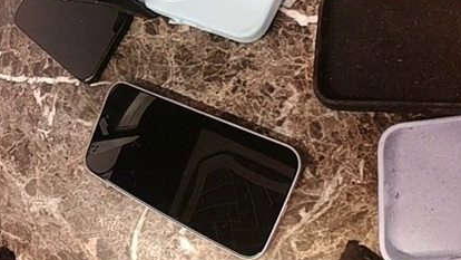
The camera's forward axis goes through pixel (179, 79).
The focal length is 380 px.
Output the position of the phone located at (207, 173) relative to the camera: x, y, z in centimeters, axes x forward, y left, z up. (22.6, -1.8, -5.6)
